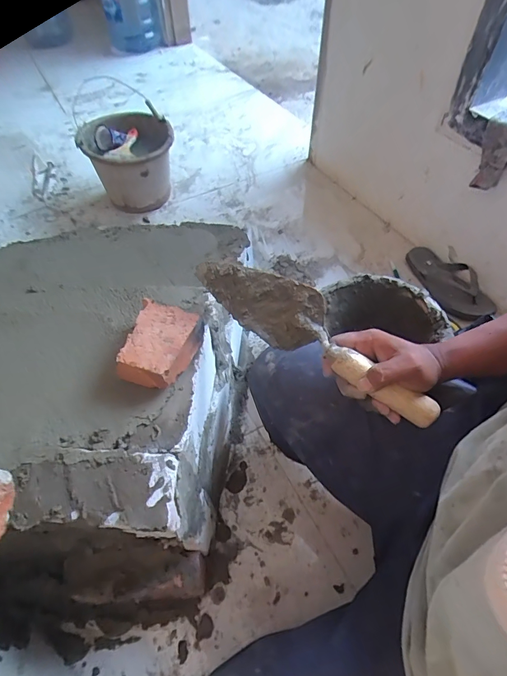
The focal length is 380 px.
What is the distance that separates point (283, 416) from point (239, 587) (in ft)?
1.00

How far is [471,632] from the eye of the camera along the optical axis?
23.0 cm

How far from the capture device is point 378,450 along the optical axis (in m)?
0.44

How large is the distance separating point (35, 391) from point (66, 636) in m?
0.40

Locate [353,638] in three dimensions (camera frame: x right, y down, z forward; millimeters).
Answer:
(105, 316, 394)

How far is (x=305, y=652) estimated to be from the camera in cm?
41.8

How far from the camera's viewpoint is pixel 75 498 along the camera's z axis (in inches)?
15.01

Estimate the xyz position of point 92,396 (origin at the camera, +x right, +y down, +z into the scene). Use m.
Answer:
(-0.197, 0.071, 0.459)

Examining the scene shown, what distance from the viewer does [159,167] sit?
42.16 inches

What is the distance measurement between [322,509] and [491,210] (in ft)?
2.39

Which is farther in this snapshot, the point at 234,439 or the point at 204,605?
the point at 234,439

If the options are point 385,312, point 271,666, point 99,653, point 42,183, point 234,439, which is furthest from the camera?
point 42,183

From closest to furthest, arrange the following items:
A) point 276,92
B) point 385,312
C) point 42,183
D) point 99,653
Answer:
point 99,653 < point 385,312 < point 42,183 < point 276,92

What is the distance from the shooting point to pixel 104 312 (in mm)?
534

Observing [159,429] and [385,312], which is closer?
[159,429]

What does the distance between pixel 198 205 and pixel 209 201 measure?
0.04 metres

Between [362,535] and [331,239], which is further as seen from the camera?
[331,239]

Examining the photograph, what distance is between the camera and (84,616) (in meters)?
0.58

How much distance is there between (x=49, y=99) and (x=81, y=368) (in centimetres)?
162.2

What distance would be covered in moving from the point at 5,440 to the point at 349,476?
40.0 cm

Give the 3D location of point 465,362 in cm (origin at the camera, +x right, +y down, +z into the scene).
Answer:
(23.2, 2.7, 42.2)

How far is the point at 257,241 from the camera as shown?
1.11m

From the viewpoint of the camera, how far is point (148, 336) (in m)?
0.45
